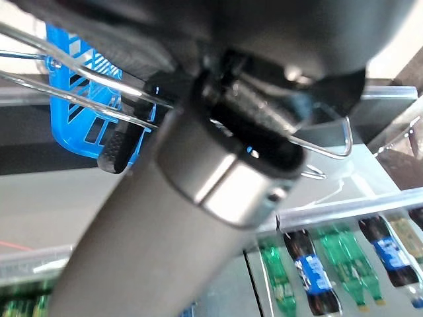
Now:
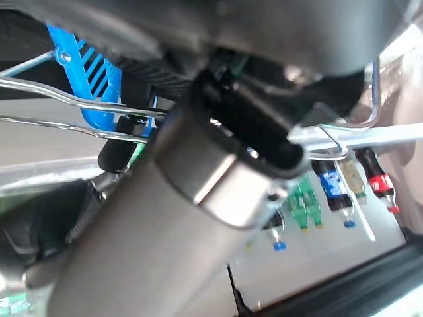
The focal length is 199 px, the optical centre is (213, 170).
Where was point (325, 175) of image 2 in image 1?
[380, 242]
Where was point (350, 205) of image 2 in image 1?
[416, 280]
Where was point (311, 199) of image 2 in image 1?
[365, 268]
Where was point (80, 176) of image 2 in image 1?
hidden
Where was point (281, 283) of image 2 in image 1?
out of view
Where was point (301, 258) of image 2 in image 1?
out of view
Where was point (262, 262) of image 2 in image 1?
out of view
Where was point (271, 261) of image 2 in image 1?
out of view
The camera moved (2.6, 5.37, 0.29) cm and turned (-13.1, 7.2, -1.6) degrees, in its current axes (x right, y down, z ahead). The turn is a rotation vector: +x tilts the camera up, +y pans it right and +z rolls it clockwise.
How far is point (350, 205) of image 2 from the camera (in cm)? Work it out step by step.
Same point in image 1: (416, 280)
Lens distortion: too large to triangulate
Depth ≈ 55.2 cm
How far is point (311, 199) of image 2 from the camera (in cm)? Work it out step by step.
Same point in image 1: (365, 268)
Lens distortion: small
Without the rotation = (365, 268) rotated by (13.1, -7.2, 1.6) degrees = (317, 214)
Parallax in y = 214 − 199 = 15 px
Pixels from centre = 214 − 170 = 44 px
Depth = (focal length × move down − pixels from centre × move ahead) / parallax = (199 × 5.37 − 44 × 0.29) / 15 = (1068.63 − 12.76) / 15 = 1055.87 / 15 = 70.4 cm
